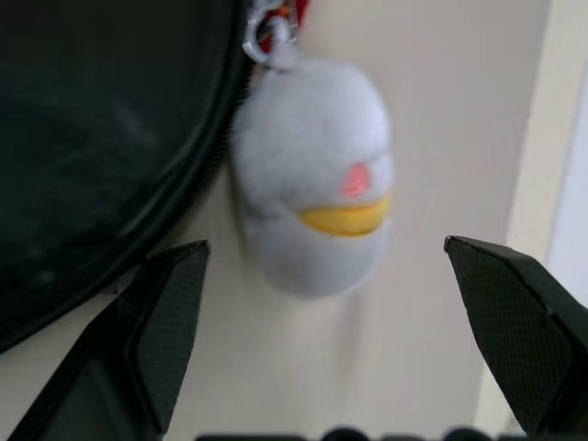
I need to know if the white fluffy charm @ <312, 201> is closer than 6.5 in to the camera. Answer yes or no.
Yes
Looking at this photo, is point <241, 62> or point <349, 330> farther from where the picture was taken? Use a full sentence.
Between point <241, 62> and point <349, 330>, the more distant from the lens is point <349, 330>.
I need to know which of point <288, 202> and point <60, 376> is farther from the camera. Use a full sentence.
Checking point <288, 202> against point <60, 376>, the farther from the camera turns out to be point <288, 202>.
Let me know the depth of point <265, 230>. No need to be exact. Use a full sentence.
The camera sees point <265, 230> at a depth of 4 in.
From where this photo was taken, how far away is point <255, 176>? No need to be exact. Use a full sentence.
Point <255, 176> sits 4 in from the camera.
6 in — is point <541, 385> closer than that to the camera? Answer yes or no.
Yes
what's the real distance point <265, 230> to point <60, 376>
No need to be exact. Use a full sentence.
The distance of point <265, 230> from point <60, 376> is about 2 in.
